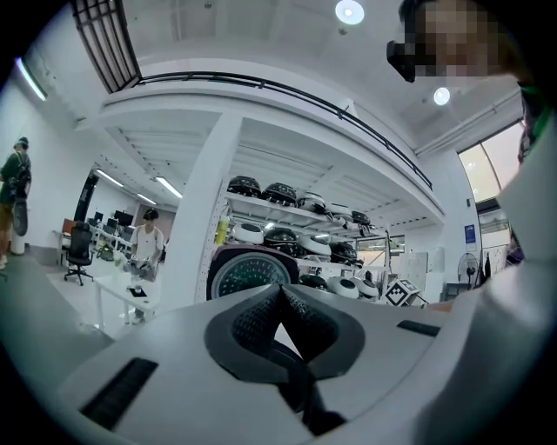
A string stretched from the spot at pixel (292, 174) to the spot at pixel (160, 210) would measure 6.67 m.
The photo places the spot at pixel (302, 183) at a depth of 2.65 m.
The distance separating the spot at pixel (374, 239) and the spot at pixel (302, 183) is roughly 4.54 m.
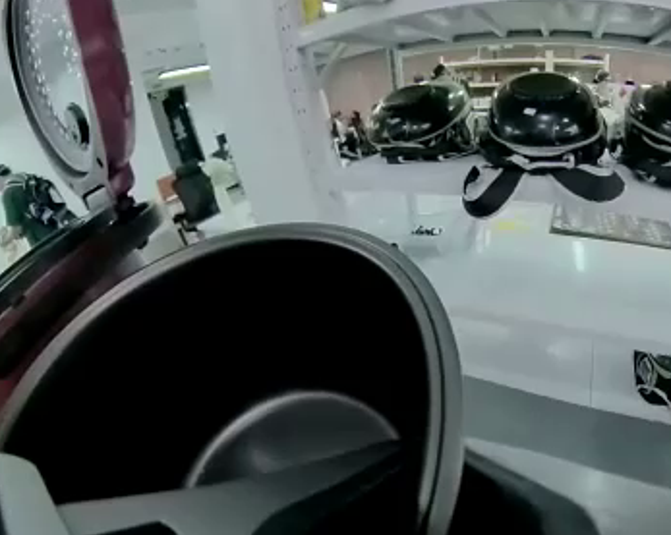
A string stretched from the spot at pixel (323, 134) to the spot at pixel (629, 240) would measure 1.31 m.
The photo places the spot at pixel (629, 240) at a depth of 0.85 m.
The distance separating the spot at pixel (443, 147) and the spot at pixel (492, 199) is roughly 0.37 m.
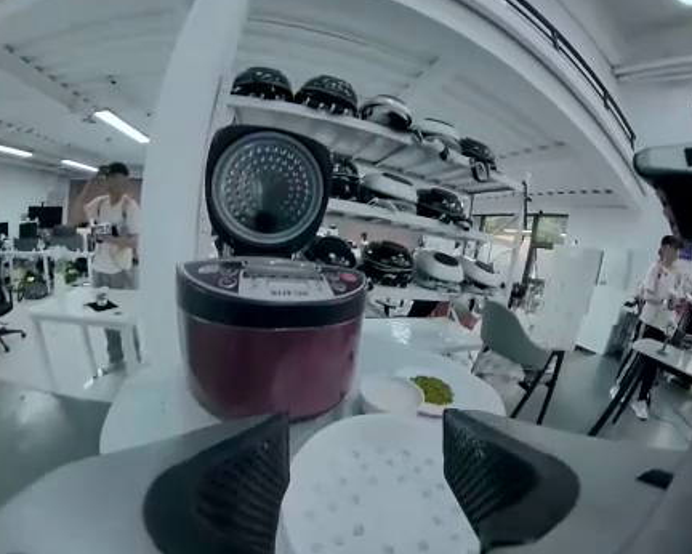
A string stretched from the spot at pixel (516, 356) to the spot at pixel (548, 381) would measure 0.31 m.
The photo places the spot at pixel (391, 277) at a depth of 1.39 m.
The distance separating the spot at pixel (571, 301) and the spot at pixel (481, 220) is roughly 3.51 m.
